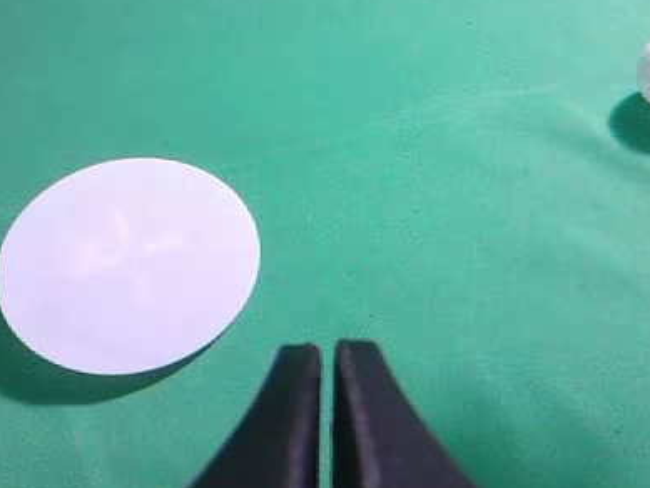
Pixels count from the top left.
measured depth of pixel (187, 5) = 19.7 in
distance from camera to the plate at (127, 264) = 14.9 in
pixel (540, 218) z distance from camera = 14.9 in
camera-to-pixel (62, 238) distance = 15.2 in
